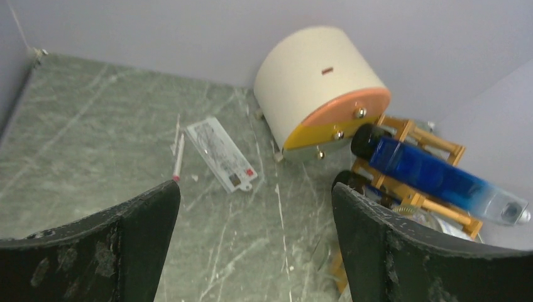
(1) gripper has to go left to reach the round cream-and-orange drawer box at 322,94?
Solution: No.
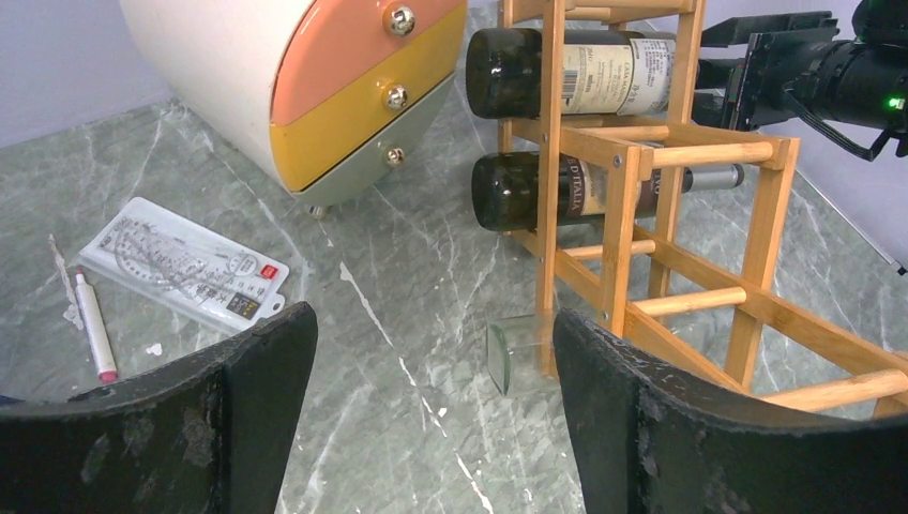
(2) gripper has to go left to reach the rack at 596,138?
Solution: No.
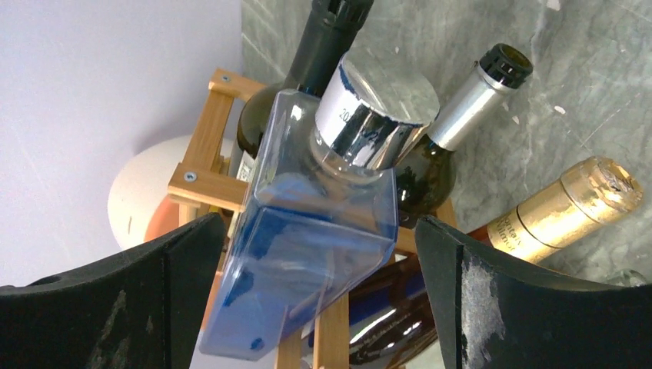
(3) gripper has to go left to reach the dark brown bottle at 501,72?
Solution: No.
